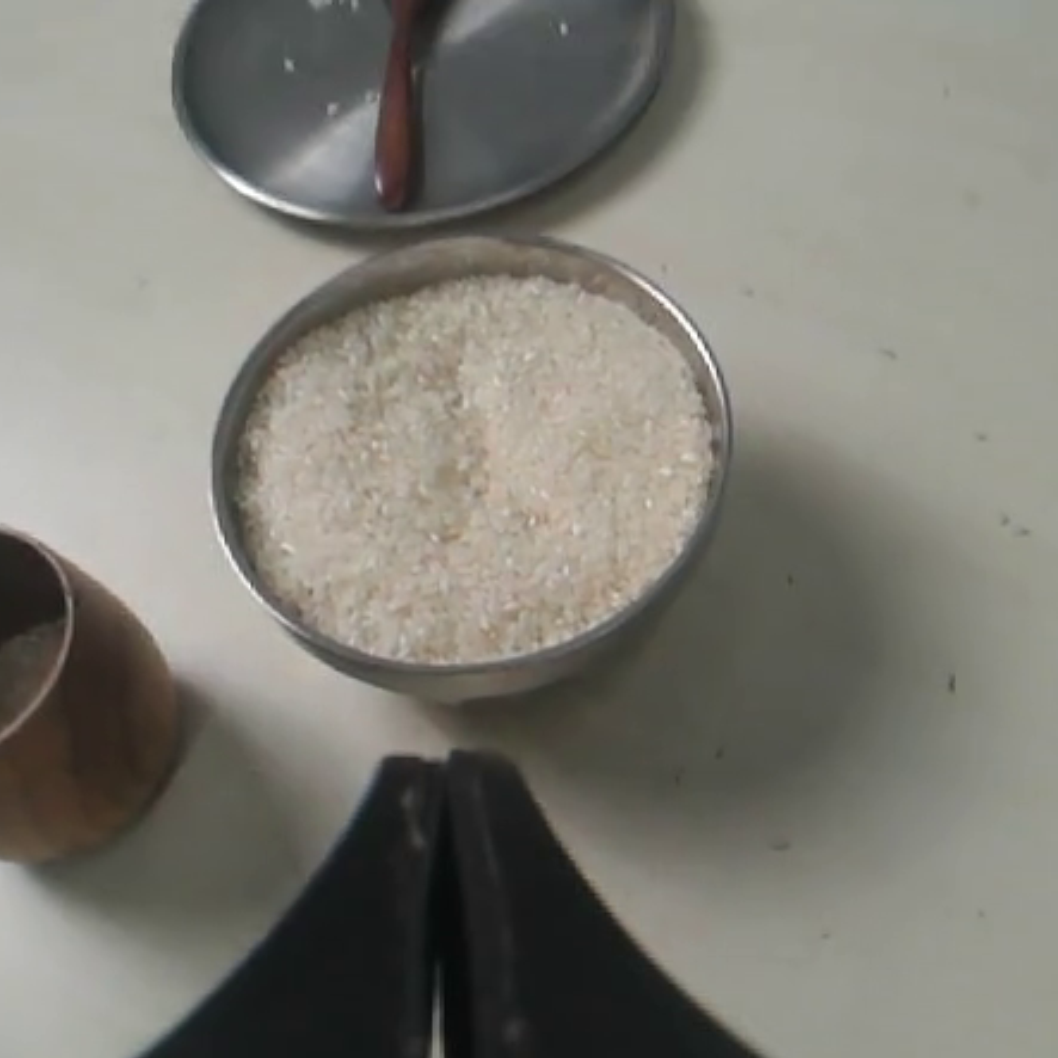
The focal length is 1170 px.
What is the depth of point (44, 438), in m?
0.413
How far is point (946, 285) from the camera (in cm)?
38.8
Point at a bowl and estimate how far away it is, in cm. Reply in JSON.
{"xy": [397, 273], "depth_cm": 34.6}
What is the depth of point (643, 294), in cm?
32.4
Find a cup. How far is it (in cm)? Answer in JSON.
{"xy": [80, 753], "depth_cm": 28.7}
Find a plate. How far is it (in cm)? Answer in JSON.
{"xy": [536, 84], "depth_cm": 45.7}
